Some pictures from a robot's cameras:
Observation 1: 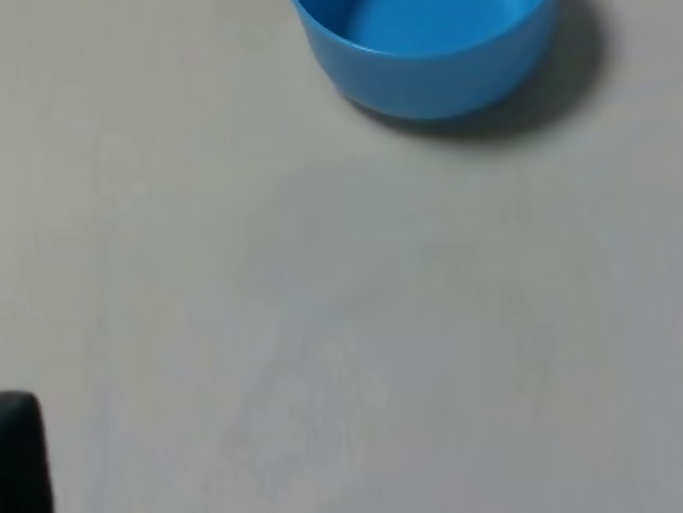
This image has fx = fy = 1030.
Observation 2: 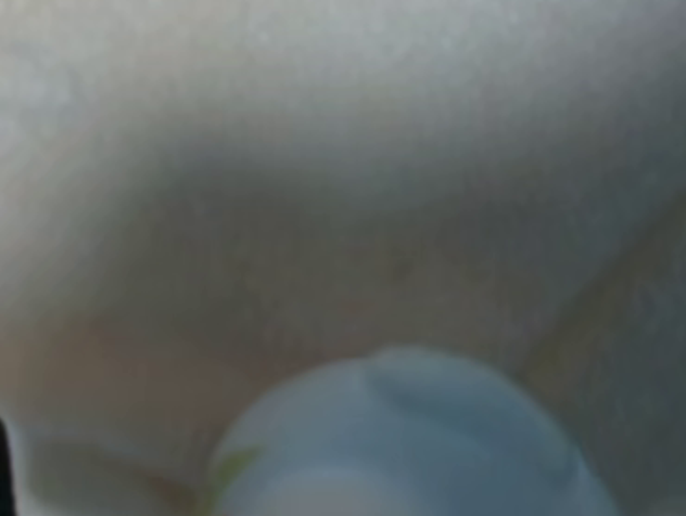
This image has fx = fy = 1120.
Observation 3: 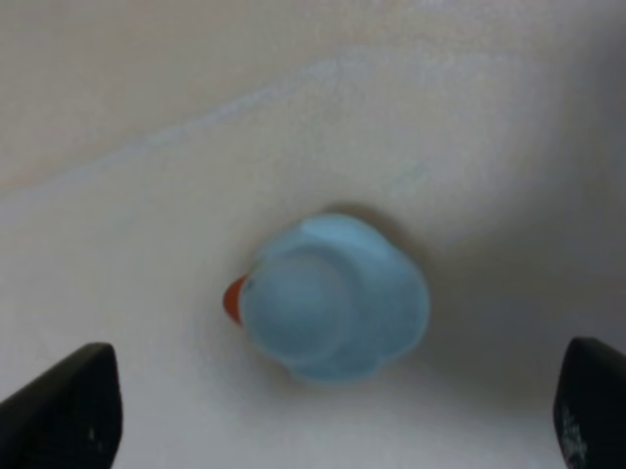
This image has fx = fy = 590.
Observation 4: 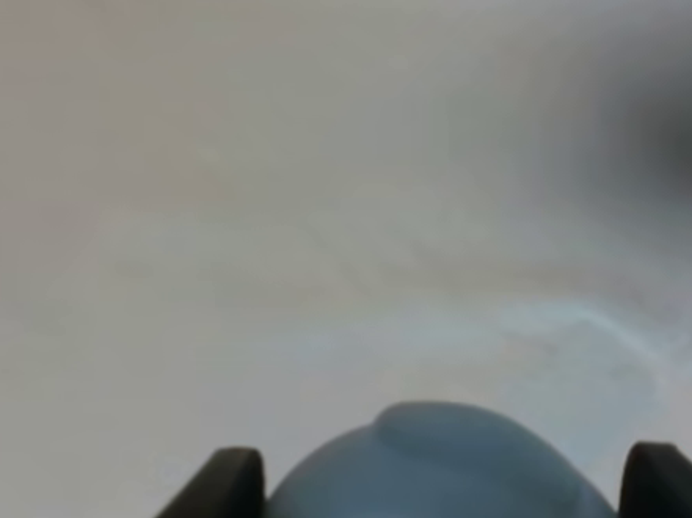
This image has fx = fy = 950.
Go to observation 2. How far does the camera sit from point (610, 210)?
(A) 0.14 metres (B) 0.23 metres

A

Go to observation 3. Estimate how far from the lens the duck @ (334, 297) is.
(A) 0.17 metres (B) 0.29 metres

A

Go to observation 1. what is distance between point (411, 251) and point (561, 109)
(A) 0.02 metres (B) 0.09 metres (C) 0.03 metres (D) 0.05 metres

B

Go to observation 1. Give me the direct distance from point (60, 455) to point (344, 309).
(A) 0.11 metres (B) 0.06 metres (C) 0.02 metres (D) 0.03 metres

A

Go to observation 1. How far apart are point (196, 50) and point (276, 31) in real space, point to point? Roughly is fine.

0.04 metres

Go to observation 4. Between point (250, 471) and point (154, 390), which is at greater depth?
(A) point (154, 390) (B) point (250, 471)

A

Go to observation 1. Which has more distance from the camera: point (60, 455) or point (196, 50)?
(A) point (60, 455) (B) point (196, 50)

B

